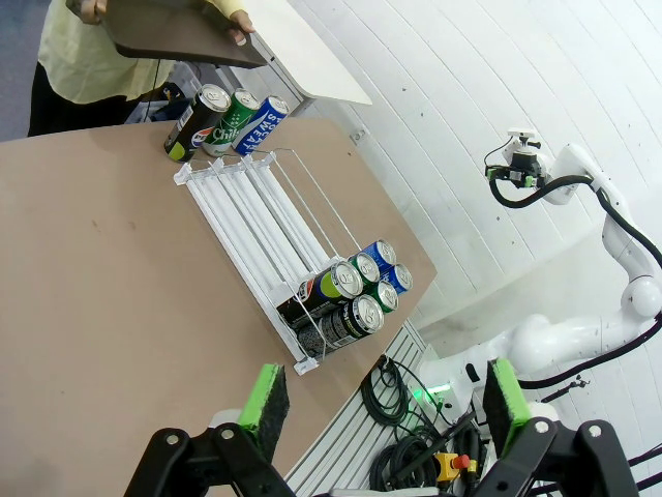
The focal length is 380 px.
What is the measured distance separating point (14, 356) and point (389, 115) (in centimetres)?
209.3

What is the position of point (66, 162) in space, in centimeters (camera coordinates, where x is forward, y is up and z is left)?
(42.9, 13.0, 37.3)

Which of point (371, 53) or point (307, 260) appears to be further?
point (371, 53)

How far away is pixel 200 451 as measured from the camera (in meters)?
0.09

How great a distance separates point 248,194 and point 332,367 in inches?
13.42

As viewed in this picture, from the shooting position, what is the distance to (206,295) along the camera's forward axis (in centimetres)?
51.1

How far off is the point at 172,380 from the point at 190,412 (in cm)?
4.5

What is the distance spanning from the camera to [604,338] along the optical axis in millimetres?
709

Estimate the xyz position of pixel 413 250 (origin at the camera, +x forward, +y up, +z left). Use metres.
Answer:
(1.078, 0.011, -0.242)

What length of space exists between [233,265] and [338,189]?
17.27 inches

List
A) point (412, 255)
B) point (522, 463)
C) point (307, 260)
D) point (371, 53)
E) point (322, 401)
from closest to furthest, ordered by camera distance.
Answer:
1. point (522, 463)
2. point (322, 401)
3. point (307, 260)
4. point (412, 255)
5. point (371, 53)

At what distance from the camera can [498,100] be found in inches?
68.58

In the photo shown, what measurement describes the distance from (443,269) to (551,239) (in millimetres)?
657

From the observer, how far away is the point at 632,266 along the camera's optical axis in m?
0.66

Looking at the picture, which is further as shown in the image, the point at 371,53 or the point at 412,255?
the point at 371,53

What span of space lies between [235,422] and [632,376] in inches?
96.70

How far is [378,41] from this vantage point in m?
1.95

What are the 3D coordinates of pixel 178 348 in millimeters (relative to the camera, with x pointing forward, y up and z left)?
(440, -120, 193)

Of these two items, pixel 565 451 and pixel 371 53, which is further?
pixel 371 53

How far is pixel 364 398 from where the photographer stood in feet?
2.75

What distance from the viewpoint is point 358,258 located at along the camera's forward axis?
56.8 centimetres

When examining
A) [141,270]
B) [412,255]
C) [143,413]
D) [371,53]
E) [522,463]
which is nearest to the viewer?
[522,463]

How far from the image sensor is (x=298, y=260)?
0.68 metres
